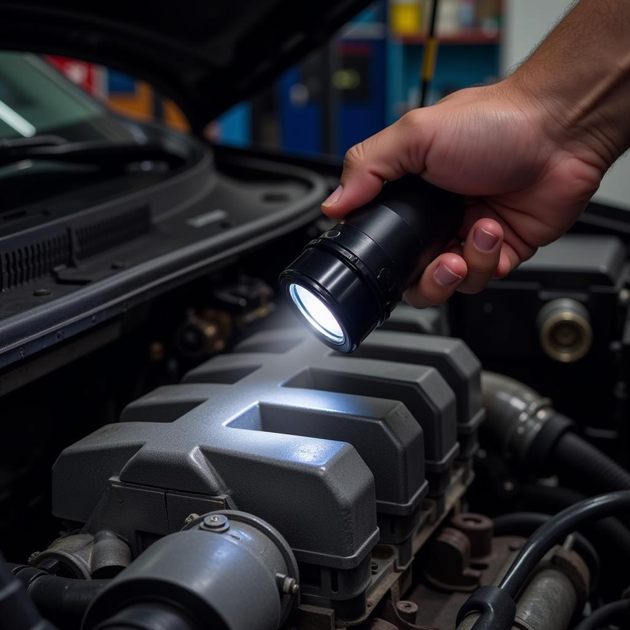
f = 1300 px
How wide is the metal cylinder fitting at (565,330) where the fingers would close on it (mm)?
51 millimetres.
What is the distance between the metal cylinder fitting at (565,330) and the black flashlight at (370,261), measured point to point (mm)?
333 millimetres.
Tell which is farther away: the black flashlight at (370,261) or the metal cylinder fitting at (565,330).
The metal cylinder fitting.
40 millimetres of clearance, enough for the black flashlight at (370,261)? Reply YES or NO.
NO.
